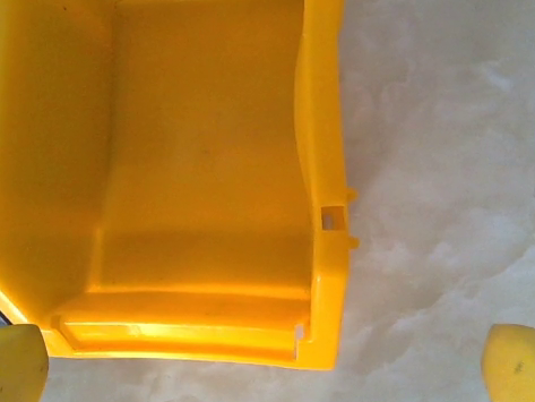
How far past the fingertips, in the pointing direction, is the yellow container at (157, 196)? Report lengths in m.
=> 0.120m
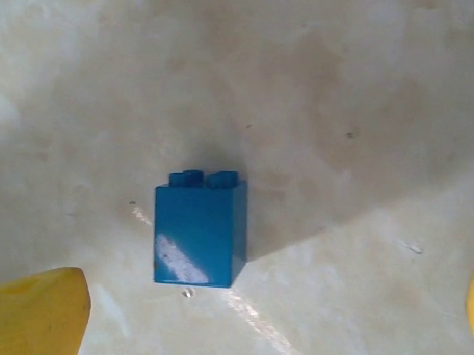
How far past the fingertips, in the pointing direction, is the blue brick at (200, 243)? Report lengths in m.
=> 0.057m
